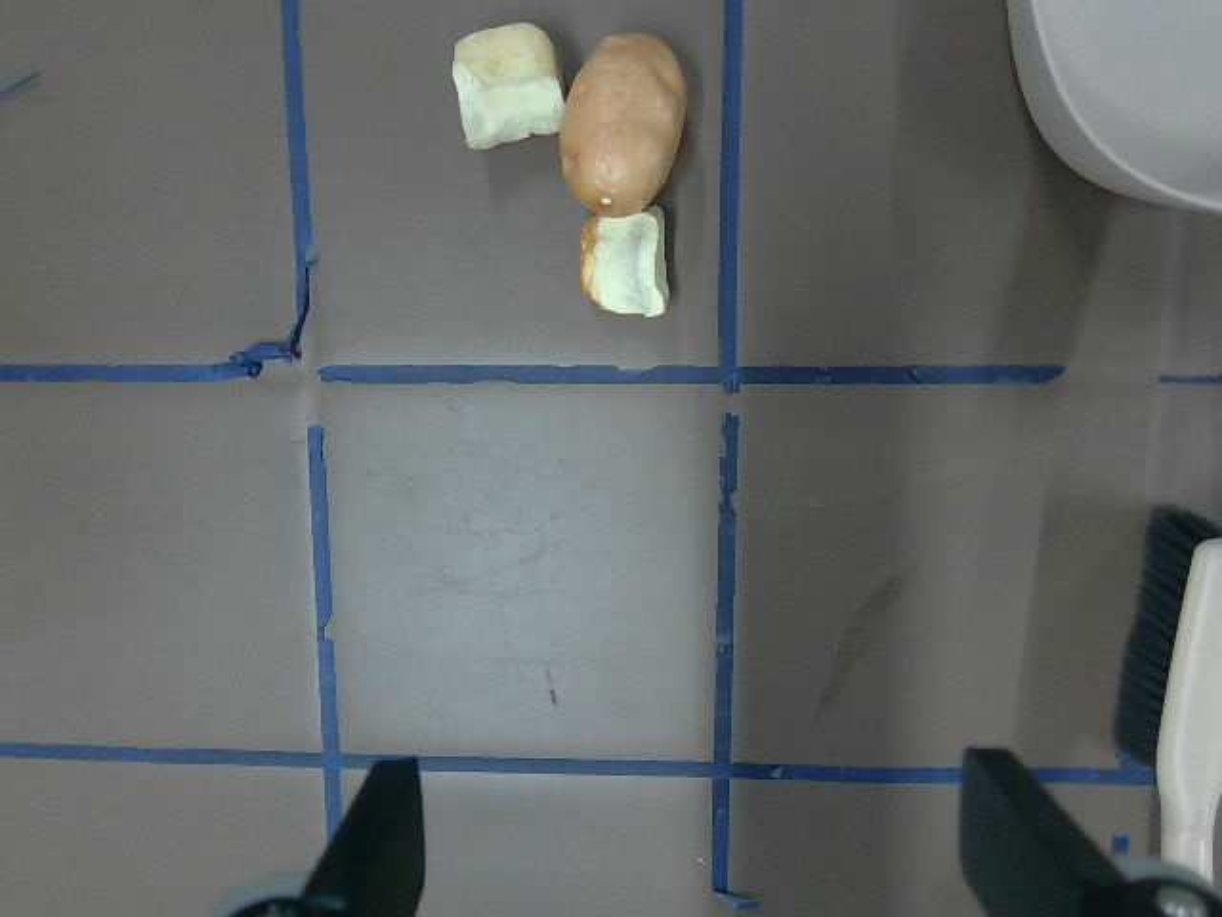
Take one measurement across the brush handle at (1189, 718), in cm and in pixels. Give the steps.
Actual span ≈ 15.5 cm
Endpoints: (1189, 577), (1189, 866)
Apparent span = 866 - 577 = 289 px
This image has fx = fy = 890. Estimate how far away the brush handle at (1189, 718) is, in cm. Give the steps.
Depth = focal length × actual span / apparent span = 890 × 15.5 / 289 = 47.7 cm
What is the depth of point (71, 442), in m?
0.525
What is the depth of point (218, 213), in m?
0.499
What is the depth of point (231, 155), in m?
0.494
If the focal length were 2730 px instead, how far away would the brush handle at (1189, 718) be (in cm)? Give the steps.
Depth = focal length × actual span / apparent span = 2730 × 15.5 / 289 = 146.4 cm
